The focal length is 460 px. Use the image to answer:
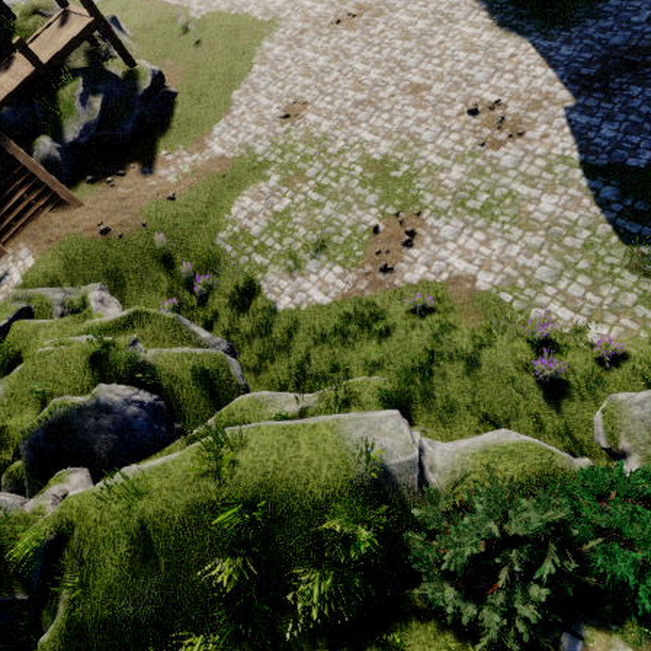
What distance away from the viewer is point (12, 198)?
54.9 ft

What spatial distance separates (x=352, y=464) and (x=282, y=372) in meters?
5.36

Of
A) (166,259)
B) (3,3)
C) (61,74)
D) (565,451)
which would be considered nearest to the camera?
(565,451)

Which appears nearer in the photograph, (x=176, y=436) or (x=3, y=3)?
(x=176, y=436)

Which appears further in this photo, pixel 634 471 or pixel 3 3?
pixel 3 3

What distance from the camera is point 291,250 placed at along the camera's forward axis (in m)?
14.4

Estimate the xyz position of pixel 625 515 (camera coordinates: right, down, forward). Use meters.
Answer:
(4.12, 2.62, 6.40)

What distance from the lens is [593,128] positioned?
508 inches

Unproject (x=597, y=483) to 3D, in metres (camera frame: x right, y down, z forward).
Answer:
(4.02, 2.34, 6.88)

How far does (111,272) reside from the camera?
15385 mm

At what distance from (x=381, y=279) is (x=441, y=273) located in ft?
5.19

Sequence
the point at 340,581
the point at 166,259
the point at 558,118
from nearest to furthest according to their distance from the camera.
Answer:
the point at 340,581 → the point at 558,118 → the point at 166,259

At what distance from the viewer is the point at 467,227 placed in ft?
41.7

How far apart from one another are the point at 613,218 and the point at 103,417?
12759 mm

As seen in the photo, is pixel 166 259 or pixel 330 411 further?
pixel 166 259

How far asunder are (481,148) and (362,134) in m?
4.10

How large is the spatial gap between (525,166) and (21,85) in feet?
59.2

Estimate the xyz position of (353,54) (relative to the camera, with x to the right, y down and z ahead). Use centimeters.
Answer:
(106, -1038, 1823)

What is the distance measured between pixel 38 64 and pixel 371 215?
14.2 metres

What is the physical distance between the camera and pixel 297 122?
57.1ft

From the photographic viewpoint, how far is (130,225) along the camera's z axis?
16.2 metres

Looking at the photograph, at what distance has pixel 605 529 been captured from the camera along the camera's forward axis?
6400mm

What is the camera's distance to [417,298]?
11701 mm
